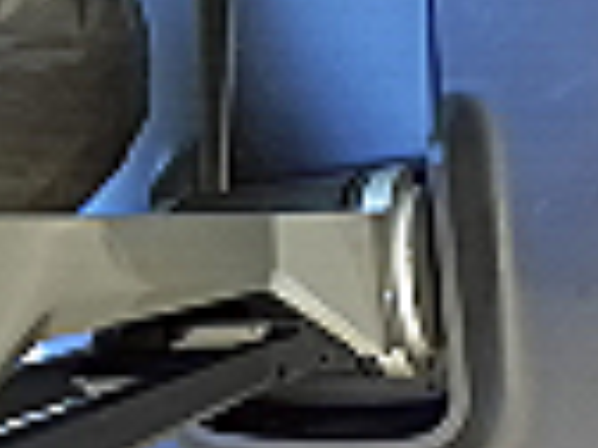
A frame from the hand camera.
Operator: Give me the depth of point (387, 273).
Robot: 320mm
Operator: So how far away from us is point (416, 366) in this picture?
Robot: 346mm
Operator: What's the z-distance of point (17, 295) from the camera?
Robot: 173mm
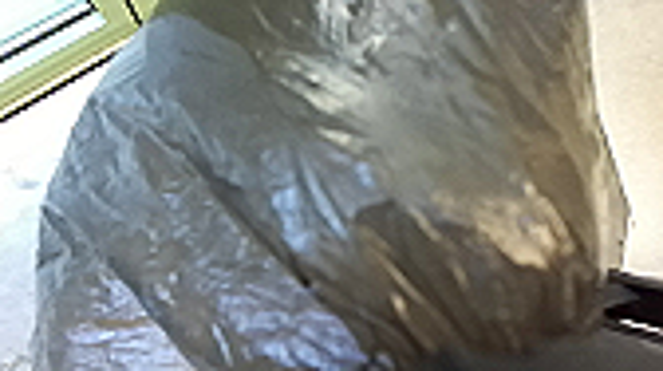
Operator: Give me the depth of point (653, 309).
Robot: 100mm
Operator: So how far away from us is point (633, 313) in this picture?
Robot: 106mm
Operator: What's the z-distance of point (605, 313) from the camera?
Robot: 107mm
